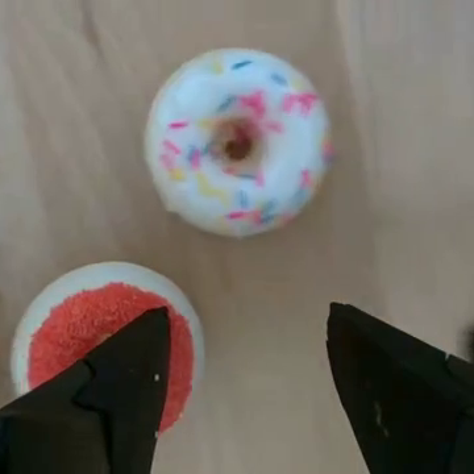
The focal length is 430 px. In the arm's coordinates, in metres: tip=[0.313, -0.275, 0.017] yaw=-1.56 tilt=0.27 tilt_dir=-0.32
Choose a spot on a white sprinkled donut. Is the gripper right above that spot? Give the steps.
White sprinkled donut: at (235, 140)
Where the gripper would land: (232, 296)
Offset right in the picture ≈ -0.001 m
Offset up in the picture ≈ 0.045 m
Picture right, in the arm's axes = (cos(yaw), sin(yaw)) = (cos(-1.56), sin(-1.56)) = (0.011, -1.000)
Picture up, in the arm's axes = (-sin(yaw), cos(yaw)) = (1.000, 0.011)
Move = offset right · picture right + offset up · picture up = -0.001 · (0.011, -1.000) + 0.045 · (1.000, 0.011) = (0.045, 0.001) m
Target = tip + move = (0.313, -0.275) + (0.045, 0.001) = (0.358, -0.274) m
Length of the move = √(0.045² + 0.001²) = 0.045 m
Lined up (within 0.02 m)? 0.045 ≥ 0.02, so no
